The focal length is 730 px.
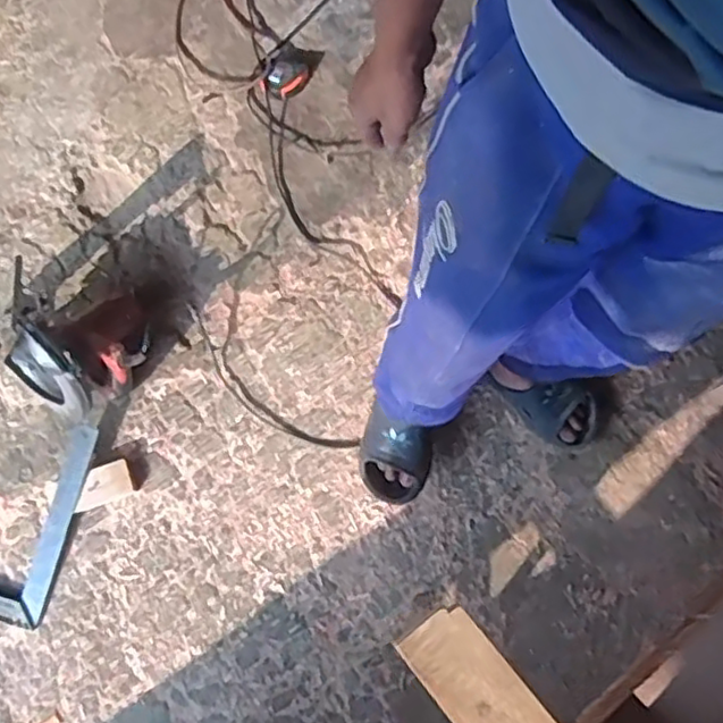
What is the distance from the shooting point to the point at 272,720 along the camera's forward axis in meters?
1.159

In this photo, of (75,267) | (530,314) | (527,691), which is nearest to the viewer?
(527,691)

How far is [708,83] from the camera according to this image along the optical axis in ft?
1.266

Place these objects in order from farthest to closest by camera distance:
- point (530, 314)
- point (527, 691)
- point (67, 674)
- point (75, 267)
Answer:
point (75, 267), point (67, 674), point (530, 314), point (527, 691)

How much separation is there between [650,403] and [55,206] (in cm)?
115.3

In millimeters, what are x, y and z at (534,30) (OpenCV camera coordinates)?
(98, -189, 431)

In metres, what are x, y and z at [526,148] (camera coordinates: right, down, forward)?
(0.118, -0.154, 0.541)

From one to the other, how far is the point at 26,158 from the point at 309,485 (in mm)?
839

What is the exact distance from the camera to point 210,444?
1.281 meters

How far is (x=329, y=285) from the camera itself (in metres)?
1.349

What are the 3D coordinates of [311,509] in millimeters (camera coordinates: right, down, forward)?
(-88, 255, 1247)

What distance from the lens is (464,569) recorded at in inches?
47.78

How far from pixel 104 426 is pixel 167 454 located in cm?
12.5

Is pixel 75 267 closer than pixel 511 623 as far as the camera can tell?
No

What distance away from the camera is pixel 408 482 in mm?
1188

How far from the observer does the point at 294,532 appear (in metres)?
1.238

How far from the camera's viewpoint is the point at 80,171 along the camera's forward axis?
4.621 ft

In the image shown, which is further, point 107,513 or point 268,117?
point 268,117

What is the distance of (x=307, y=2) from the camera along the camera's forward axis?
1.490 metres

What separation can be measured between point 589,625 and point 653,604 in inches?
4.44

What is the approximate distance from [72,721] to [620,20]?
4.093ft

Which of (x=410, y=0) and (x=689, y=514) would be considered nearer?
(x=410, y=0)

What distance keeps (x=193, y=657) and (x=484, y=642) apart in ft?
2.650
